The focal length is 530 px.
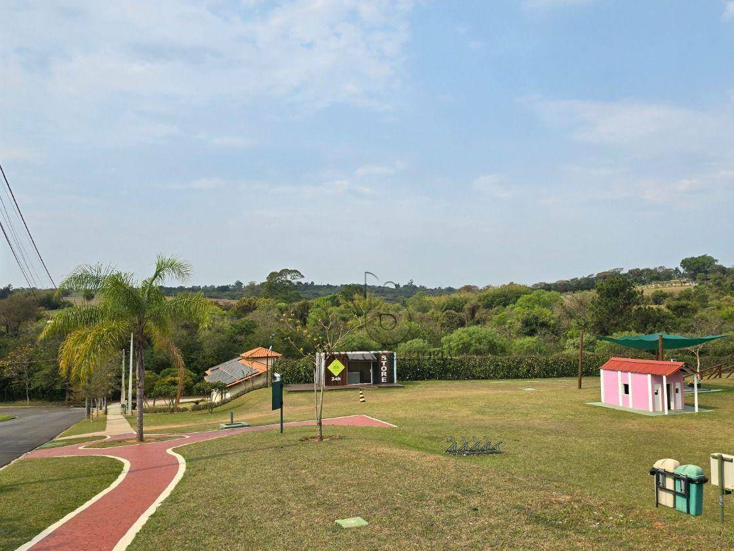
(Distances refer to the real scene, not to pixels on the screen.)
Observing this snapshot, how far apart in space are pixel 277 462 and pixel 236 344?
48743mm

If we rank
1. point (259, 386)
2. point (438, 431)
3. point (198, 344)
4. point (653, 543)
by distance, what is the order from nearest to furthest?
point (653, 543)
point (438, 431)
point (259, 386)
point (198, 344)

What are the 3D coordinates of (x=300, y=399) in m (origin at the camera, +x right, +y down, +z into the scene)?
(-3.75, 6.99, 29.64)

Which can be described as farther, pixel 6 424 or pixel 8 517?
pixel 6 424

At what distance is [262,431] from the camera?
1727cm

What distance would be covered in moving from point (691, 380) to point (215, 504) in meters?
32.0

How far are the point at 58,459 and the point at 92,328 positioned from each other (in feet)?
13.1

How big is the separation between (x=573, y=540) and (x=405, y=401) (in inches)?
754

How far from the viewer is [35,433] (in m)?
24.1

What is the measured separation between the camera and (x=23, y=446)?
18.9 m

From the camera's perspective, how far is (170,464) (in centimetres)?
1258

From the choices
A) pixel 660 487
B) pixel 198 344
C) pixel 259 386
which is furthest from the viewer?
pixel 198 344

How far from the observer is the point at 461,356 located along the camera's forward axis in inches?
1701

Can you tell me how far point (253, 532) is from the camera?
7143 millimetres

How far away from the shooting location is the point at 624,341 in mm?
24249

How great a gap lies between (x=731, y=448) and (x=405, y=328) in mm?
46217

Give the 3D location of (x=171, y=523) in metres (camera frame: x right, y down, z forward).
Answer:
(-2.87, 3.65, 7.67)

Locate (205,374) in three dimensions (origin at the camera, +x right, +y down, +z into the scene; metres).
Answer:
(-16.11, 9.92, 52.55)

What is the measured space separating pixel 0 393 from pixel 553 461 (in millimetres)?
63032

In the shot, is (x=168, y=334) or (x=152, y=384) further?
(x=152, y=384)

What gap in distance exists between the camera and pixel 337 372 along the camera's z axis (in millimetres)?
15962

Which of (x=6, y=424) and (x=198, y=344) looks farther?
(x=198, y=344)

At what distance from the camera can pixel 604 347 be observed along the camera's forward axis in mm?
43740
